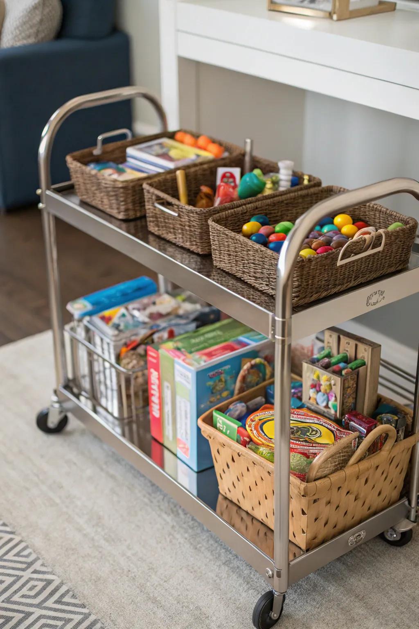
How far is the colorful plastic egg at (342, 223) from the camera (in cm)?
139.1
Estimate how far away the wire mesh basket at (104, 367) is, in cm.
182.8
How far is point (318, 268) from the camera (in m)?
1.264
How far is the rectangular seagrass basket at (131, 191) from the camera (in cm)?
159.0
